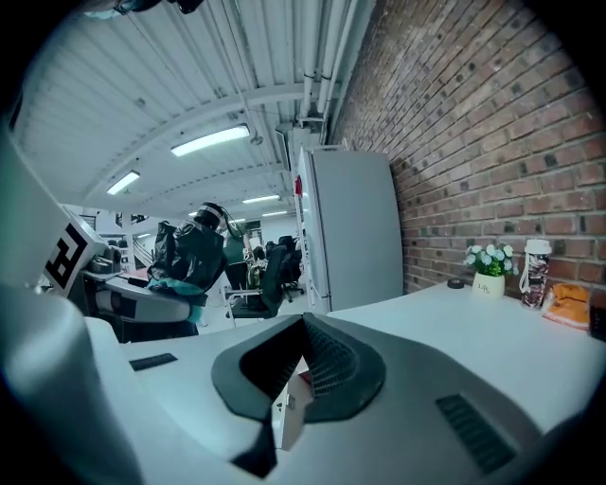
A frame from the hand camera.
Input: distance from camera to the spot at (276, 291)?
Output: Depth: 51.7in.
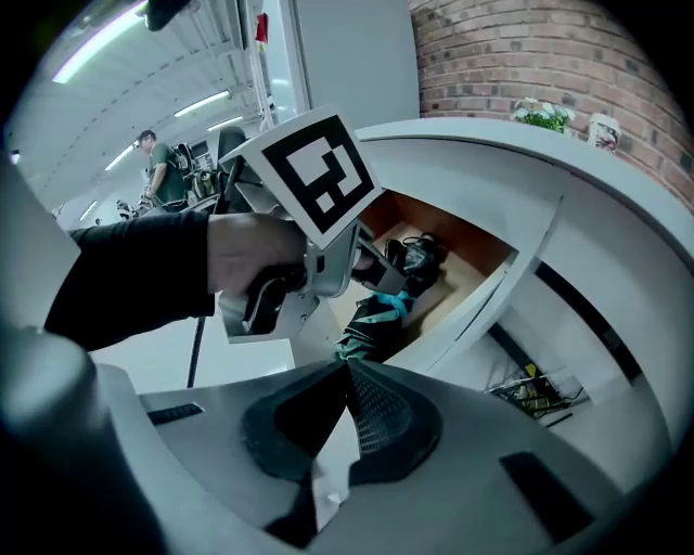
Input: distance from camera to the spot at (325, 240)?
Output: Depth: 4.2in.
